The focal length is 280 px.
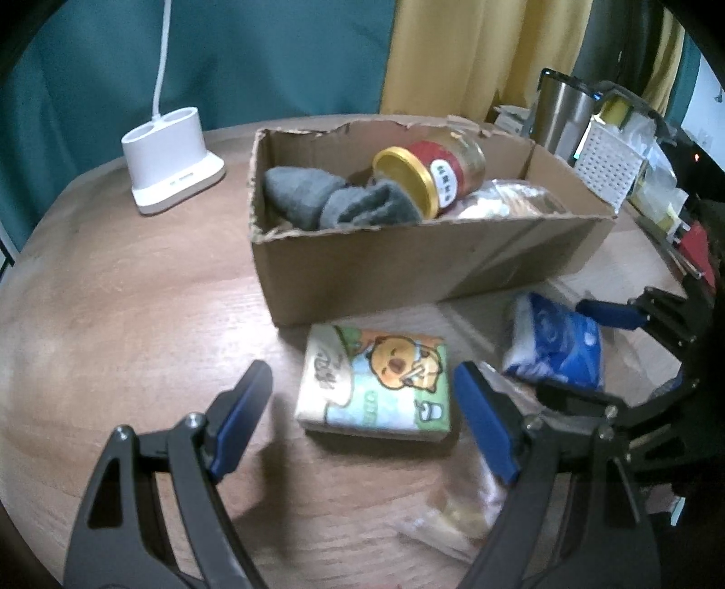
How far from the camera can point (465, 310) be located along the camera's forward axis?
0.159m

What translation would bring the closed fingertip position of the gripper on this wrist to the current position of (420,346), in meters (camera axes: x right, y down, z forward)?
(0.026, -0.011, -0.014)

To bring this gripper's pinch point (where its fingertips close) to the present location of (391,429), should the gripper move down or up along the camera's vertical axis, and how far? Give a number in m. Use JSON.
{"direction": "down", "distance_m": 0.018}

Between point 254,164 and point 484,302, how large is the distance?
15.6cm

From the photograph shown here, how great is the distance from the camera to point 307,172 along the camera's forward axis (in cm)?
14.1

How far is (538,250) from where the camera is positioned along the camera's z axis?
5.31 inches

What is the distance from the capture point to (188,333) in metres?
0.135

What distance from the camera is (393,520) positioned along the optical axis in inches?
3.47

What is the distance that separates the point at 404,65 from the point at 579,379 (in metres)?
0.470

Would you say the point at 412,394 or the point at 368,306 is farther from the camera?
the point at 368,306

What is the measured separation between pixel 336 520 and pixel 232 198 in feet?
0.806

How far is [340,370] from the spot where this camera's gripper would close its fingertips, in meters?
0.024

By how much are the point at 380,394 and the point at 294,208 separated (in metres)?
0.096

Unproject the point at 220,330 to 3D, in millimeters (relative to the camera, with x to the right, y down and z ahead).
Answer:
(-78, 21, 139)

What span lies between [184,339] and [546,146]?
1.558 feet

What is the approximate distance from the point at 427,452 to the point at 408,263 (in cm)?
8.6

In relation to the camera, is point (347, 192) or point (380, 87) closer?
point (347, 192)

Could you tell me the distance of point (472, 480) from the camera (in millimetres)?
99

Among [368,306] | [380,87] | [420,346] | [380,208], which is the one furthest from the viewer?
[380,87]

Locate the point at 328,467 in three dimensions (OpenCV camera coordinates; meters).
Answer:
(-0.014, 0.076, 0.102)

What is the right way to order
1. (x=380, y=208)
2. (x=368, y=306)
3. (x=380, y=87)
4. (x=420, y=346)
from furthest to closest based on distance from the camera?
(x=380, y=87)
(x=368, y=306)
(x=420, y=346)
(x=380, y=208)

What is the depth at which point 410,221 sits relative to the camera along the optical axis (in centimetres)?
9.6

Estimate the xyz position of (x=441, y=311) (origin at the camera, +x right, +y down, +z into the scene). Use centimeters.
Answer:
(4.6, 1.1, 15.7)

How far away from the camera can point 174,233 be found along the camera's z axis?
185 mm

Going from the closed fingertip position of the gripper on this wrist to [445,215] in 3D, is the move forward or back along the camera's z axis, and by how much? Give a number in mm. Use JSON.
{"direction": "forward", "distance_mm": 34}

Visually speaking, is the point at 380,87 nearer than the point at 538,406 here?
No

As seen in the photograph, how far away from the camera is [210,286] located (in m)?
0.157
